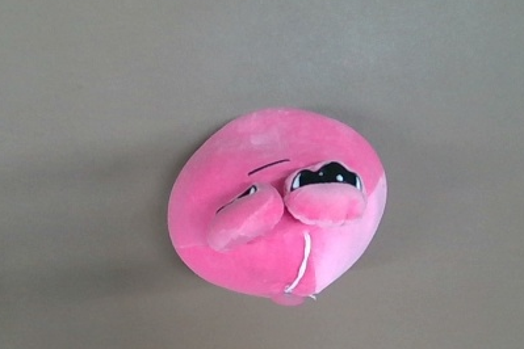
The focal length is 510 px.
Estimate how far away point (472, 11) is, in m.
0.462
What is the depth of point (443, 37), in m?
0.469
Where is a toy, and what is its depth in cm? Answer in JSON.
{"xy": [279, 200], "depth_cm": 34.0}
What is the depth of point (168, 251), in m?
0.530
